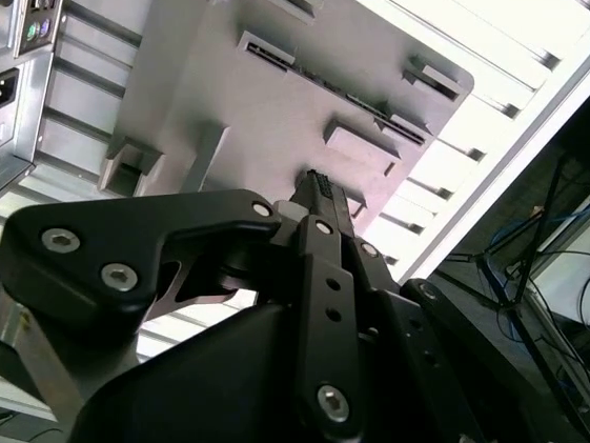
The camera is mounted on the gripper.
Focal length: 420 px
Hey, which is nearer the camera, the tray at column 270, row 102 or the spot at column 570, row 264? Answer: the tray at column 270, row 102
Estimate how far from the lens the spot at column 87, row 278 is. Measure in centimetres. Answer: 7.2 centimetres
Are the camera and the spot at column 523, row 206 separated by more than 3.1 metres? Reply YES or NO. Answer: NO
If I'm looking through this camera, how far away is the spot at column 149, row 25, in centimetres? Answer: 27.3 centimetres
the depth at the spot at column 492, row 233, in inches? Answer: 51.5 inches
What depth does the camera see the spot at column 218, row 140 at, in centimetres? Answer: 29.3 centimetres
